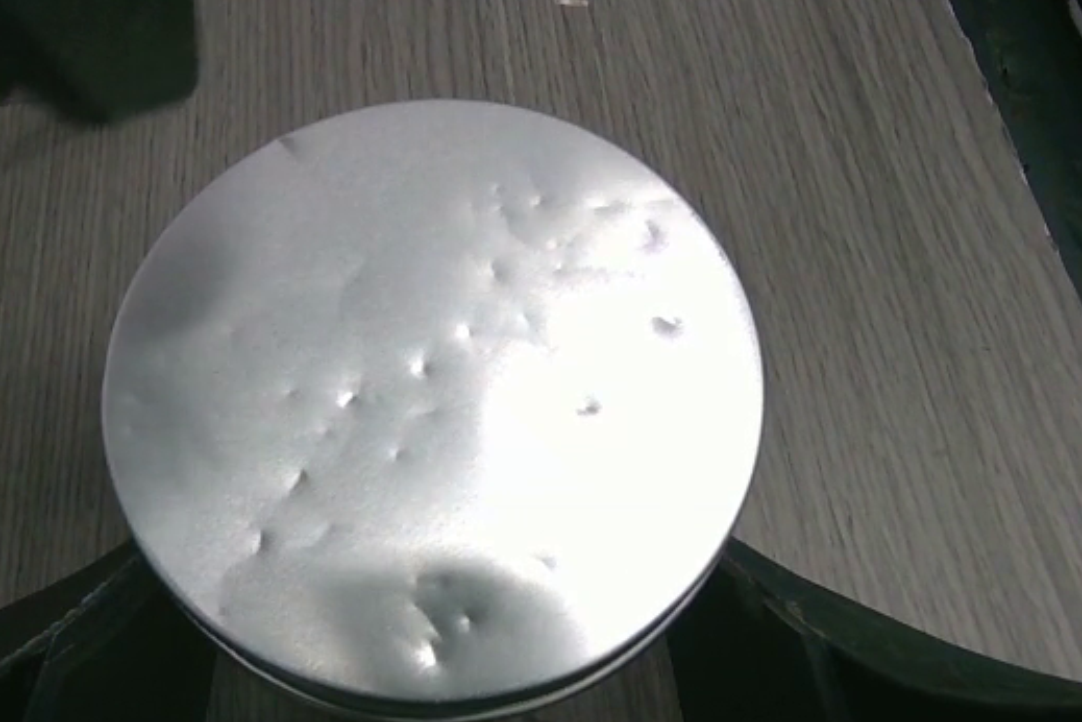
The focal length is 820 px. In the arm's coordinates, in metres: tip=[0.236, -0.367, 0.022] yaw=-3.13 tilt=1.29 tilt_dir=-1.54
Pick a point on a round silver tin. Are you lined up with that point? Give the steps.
Round silver tin: pixel (434, 370)
Where the gripper would land, going straight down: (444, 528)
Offset right in the image ~ 0.005 m
Offset up in the image ~ 0.002 m
Image right, in the arm's axes = (cos(yaw), sin(yaw)) = (cos(-3.13), sin(-3.13)) = (-1.000, -0.012)
Image up, in the arm's axes = (-sin(yaw), cos(yaw)) = (0.012, -1.000)
Move = offset right * image right + offset up * image up = 0.005 * (-1.000, -0.012) + 0.002 * (0.012, -1.000) = (-0.005, -0.002) m
New position = tip + move = (0.236, -0.367) + (-0.005, -0.002) = (0.231, -0.369) m
Distance to move = sqrt((-0.005)**2 + (-0.002)**2) = 0.005 m
Lined up (within 0.02 m)? 0.005 < 0.02, so yes
